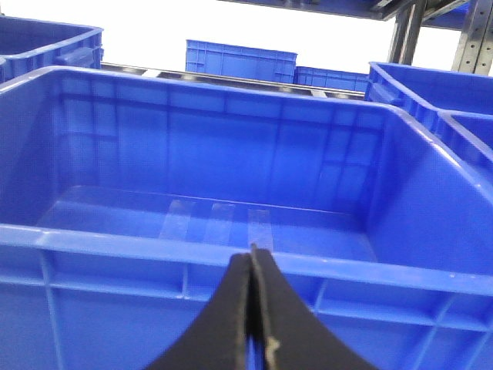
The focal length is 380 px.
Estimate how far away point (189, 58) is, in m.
1.46
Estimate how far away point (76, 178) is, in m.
0.51
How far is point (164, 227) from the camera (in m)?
0.47
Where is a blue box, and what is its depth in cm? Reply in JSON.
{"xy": [211, 58], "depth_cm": 145.9}
